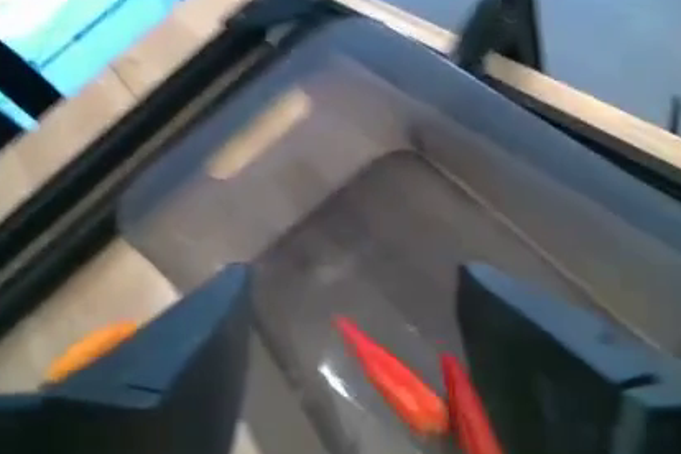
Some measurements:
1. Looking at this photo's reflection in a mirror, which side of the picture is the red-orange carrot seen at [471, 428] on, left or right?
Left.
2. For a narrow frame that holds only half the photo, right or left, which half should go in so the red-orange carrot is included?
Right.
